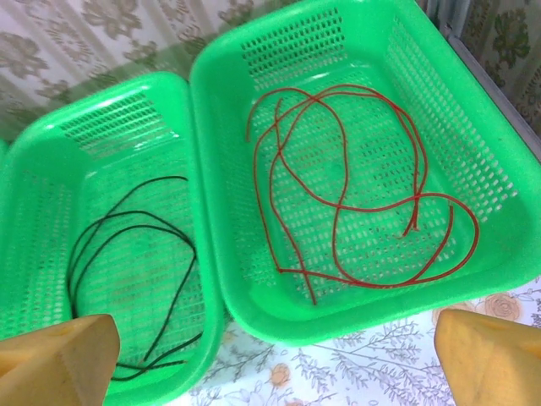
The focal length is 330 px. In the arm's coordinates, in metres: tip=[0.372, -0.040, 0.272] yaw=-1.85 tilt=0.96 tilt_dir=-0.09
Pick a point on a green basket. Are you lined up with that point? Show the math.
Green basket: pixel (313, 46)
Where the gripper would land if lowered vertically: (347, 362)
Gap right in the image: about 0.007 m, after correcting for the viewing angle (in raw pixels, the point is left of the landing spot)
Gap up in the image: about 0.379 m
Image right, in the arm's axes = (cos(yaw), sin(yaw)) = (cos(-1.85), sin(-1.85)) = (-0.276, -0.961)
Image up, in the arm's axes = (-sin(yaw), cos(yaw)) = (0.961, -0.276)
Move = gap right * image right + gap up * image up = 0.007 * (-0.276, -0.961) + 0.379 * (0.961, -0.276) = (0.362, -0.111) m
Goal = tip + move = (0.372, -0.040) + (0.362, -0.111) = (0.734, -0.151) m
Length of the move = sqrt(0.362^2 + (-0.111)^2) = 0.379 m
Lined up (within 0.02 m)? 0.379 >= 0.02, so no
